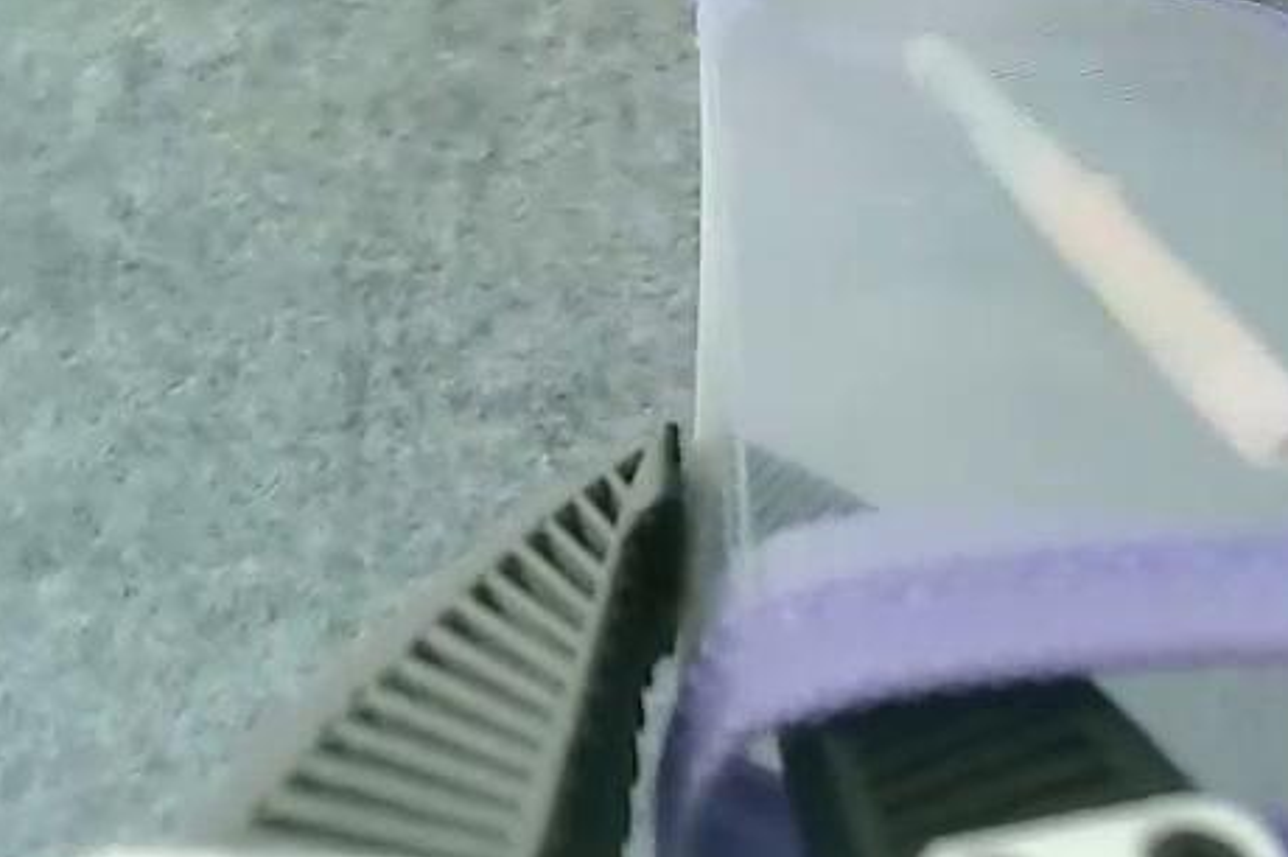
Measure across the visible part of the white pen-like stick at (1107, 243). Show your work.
True size ≈ 1.8 cm
Edges: (1075, 273), (1137, 216)
Size in pixels = sqrt((1137 - 1075)^2 + (273 - 216)^2) = 84 px
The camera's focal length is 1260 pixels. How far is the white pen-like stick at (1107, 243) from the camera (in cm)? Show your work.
Distance = focal length * true size / size in pixels = 1260 * 1.8 / 84 = 27.0 cm
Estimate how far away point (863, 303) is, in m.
0.250
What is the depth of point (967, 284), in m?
0.251
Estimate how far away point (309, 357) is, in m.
0.265
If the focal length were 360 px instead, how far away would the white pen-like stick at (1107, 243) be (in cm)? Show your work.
Distance = focal length * true size / size in pixels = 360 * 1.8 / 84 = 7.7 cm
